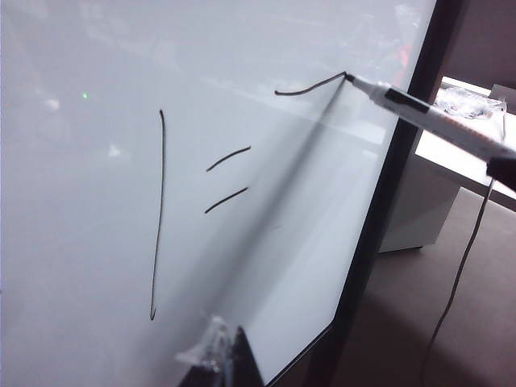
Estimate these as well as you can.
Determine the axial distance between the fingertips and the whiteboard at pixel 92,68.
About 6.9 cm.
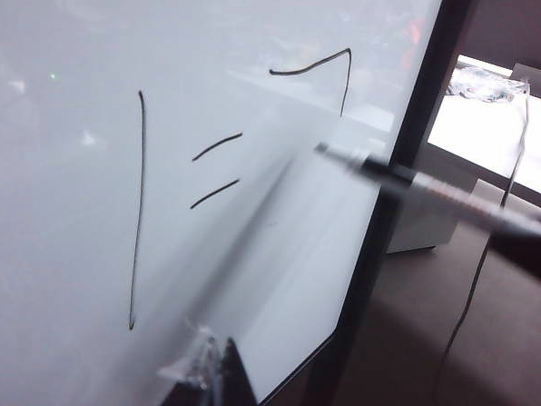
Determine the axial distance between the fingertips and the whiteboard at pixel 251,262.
About 15.8 cm.
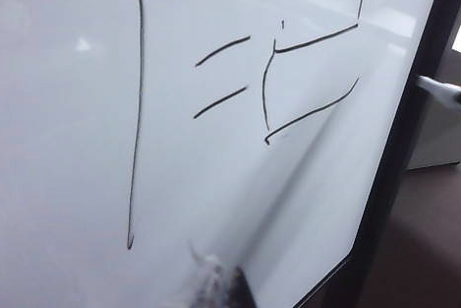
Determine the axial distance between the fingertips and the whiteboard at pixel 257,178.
About 15.6 cm.
